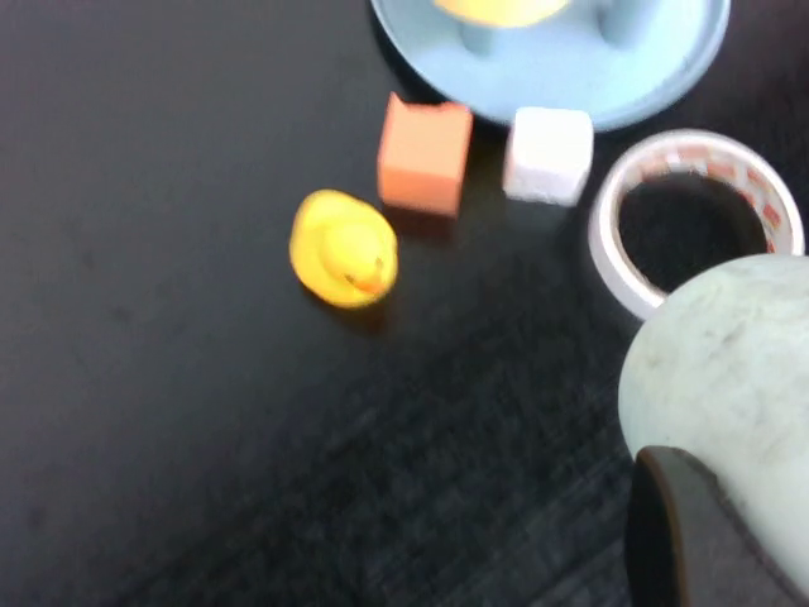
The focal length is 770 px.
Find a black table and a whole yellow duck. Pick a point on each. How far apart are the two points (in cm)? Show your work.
Black table: pixel (164, 380), depth ~ 33.2 cm
Whole yellow duck: pixel (343, 248), depth ~ 32.1 cm
Offset in the image plane ~ 9.5 cm
Depth offset = 33.2 - 32.1 = 1.1 cm
Distance = sqrt(offset in the image plane**2 + depth offset**2) = sqrt(9.5**2 + 1.1**2) = 9.6 cm
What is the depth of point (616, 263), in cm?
34.2
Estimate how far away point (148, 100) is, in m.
0.385
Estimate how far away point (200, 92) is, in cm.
38.8
